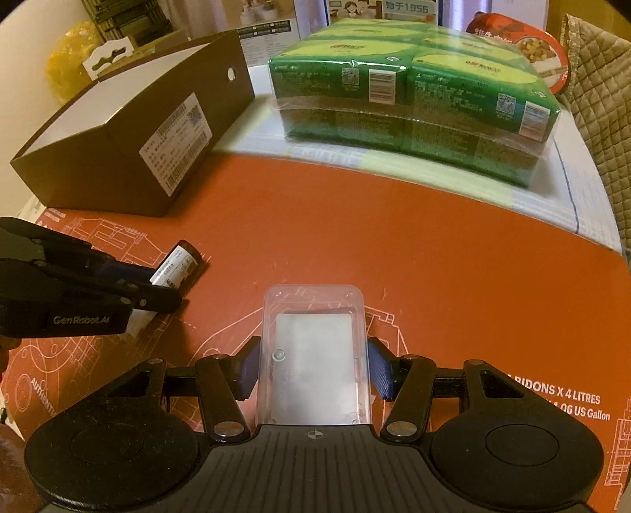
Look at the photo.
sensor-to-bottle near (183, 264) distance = 20.8 centimetres
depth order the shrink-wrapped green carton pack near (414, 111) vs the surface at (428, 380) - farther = the shrink-wrapped green carton pack near (414, 111)
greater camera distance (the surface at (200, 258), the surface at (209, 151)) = the surface at (209, 151)
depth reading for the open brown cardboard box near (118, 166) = 20.8 centimetres
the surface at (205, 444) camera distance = 5.3 centimetres
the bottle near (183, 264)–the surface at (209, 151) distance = 18.1 centimetres
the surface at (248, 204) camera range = 25.9 centimetres
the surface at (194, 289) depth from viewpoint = 21.6 centimetres
